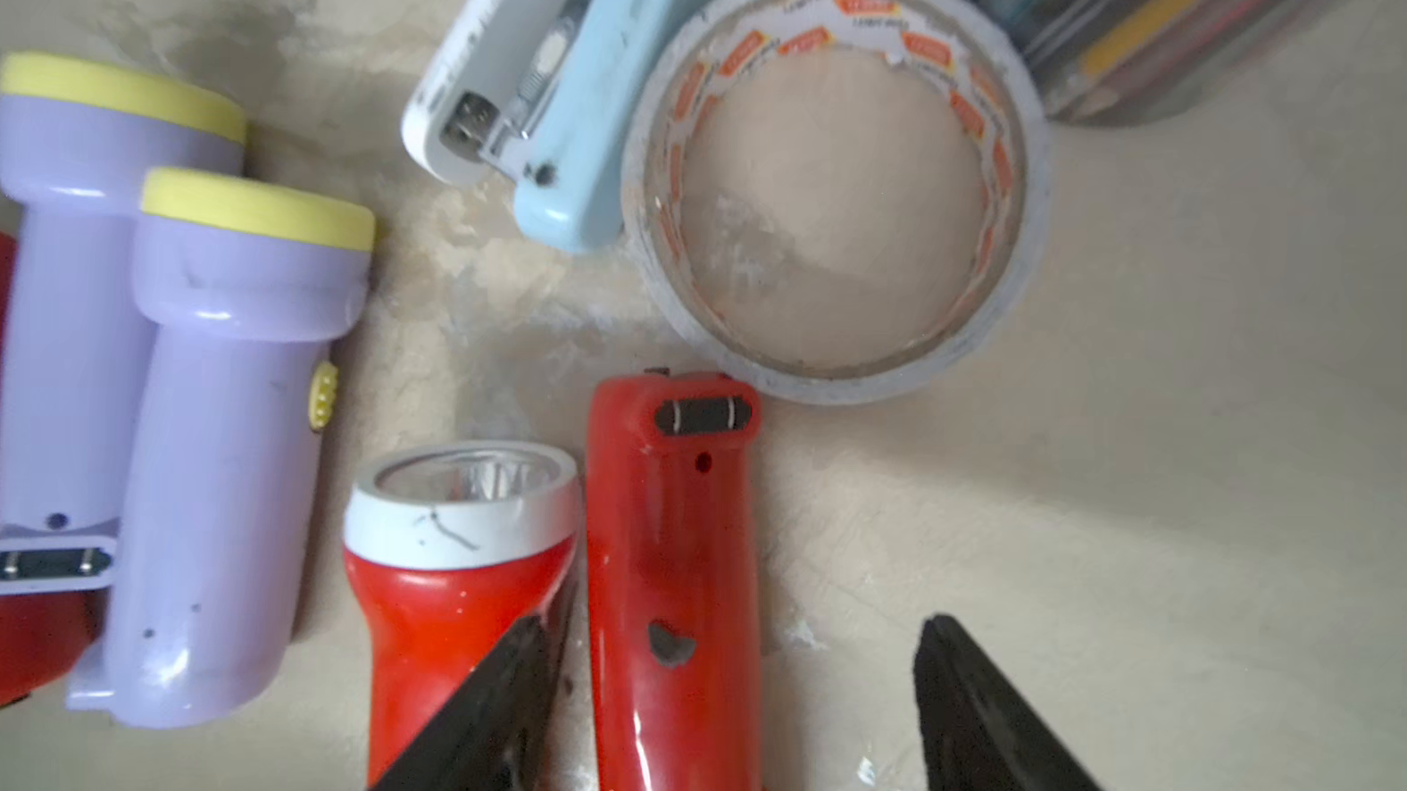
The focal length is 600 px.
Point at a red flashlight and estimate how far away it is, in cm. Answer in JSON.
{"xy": [676, 645], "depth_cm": 11.7}
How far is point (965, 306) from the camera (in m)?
0.129
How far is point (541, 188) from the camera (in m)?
0.134
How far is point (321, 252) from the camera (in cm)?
14.2
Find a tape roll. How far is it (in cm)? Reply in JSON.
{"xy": [812, 4], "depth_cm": 13.7}
